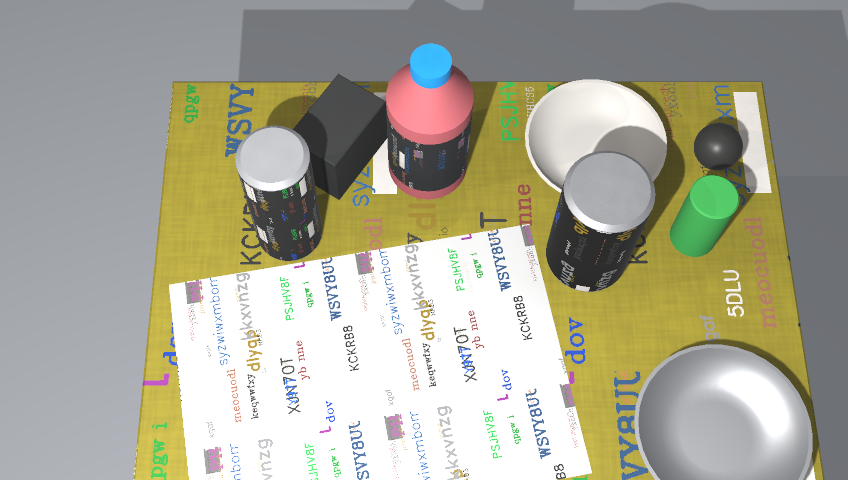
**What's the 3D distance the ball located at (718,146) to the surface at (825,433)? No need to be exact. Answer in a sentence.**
The distance is about 0.8 m.

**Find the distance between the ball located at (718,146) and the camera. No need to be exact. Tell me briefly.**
Close to 0.9 m.

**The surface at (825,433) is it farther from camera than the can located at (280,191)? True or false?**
true

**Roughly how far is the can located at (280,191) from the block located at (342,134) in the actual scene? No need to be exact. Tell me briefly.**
About 0.1 m.

